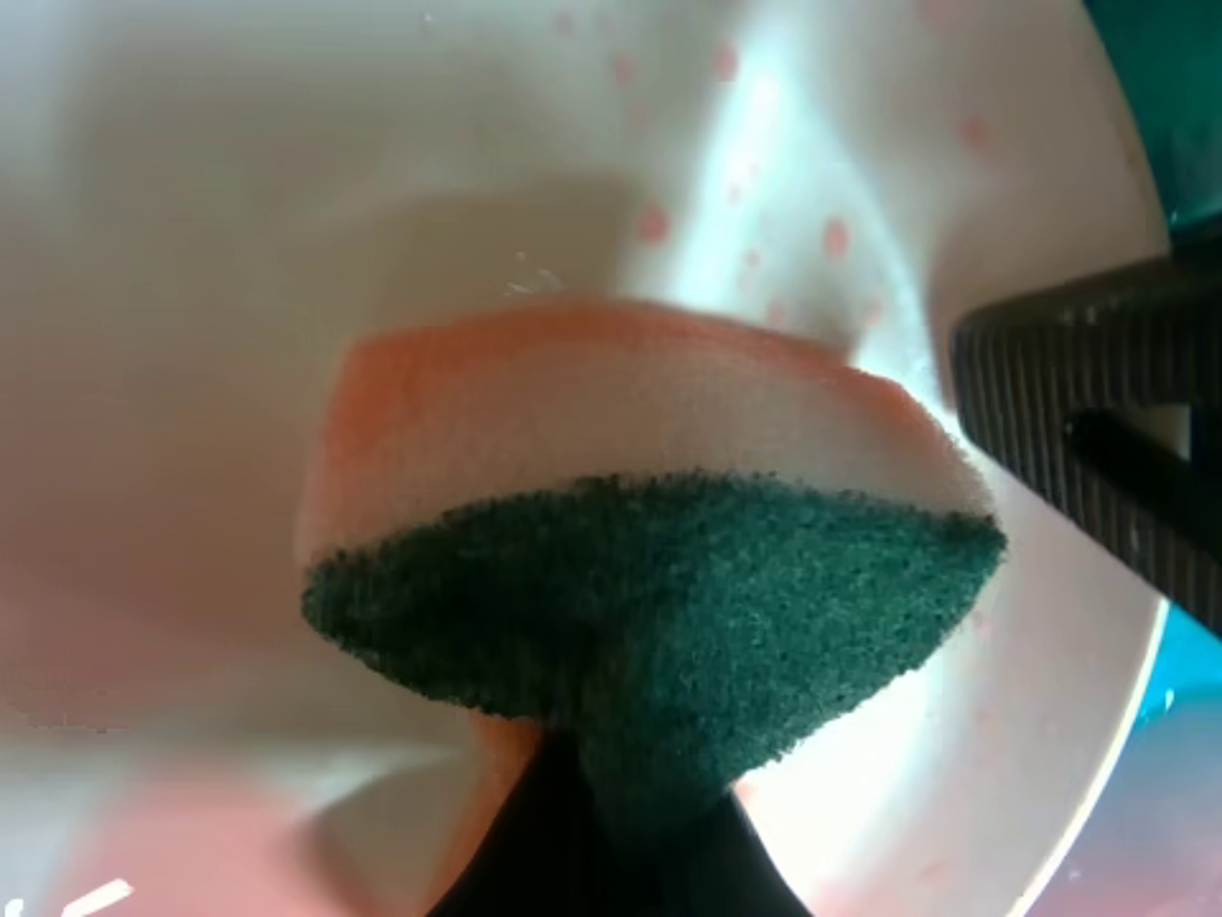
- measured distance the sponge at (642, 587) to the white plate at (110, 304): 51 mm.
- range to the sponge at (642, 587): 63 mm.
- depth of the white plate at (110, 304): 70 mm.
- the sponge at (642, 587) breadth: 55 mm.
